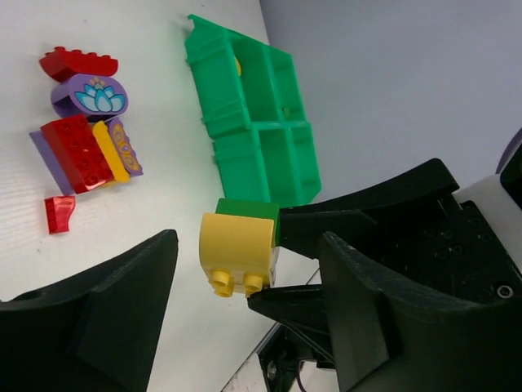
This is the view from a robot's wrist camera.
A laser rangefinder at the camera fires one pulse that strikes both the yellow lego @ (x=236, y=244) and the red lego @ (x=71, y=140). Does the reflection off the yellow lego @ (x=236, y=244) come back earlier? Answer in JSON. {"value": "yes"}
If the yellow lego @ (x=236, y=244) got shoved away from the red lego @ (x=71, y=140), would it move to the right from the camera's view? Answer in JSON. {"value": "yes"}
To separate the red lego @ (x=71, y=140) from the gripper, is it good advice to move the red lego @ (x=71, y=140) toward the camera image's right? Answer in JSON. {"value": "no"}
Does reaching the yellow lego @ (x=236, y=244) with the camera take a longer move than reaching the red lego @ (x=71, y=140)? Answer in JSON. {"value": "no"}
